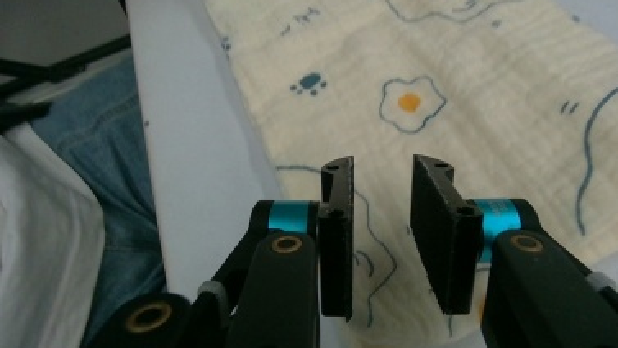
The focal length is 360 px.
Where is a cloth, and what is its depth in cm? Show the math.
Position in the image: (392, 68)
Edges: (280, 177), (604, 39)
Span in the image = sqrt((604 - 280)^2 + (177 - 39)^2) = 352 px
Actual span ≈ 14.9 cm
Depth = focal length * actual span / span in the image = 360 * 14.9 / 352 = 15.2 cm
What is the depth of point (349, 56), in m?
0.175
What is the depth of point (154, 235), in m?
0.287
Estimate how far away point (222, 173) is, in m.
0.157
